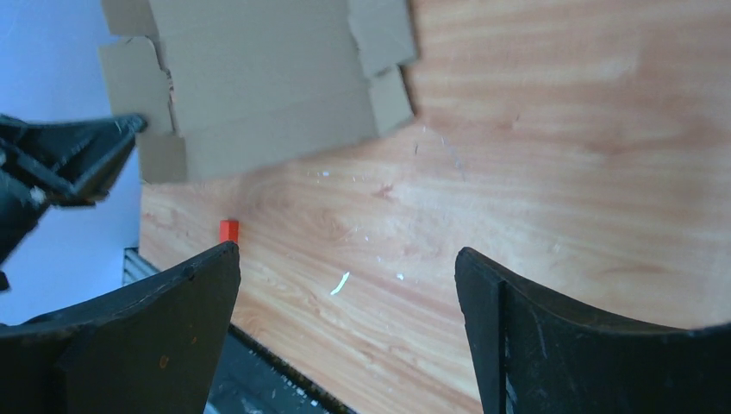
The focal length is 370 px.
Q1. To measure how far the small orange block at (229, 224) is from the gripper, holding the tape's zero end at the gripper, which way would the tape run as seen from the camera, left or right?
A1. left

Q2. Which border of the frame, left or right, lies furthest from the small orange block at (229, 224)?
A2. right

